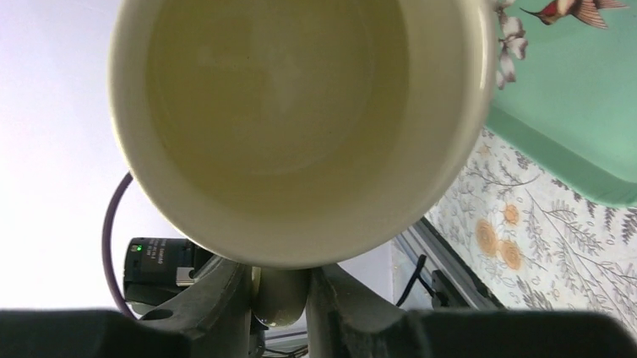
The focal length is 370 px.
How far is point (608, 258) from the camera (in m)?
0.231
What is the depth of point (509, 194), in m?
0.325
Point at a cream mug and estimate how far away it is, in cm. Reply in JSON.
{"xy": [300, 100], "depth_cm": 12.5}
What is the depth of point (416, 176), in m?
0.099
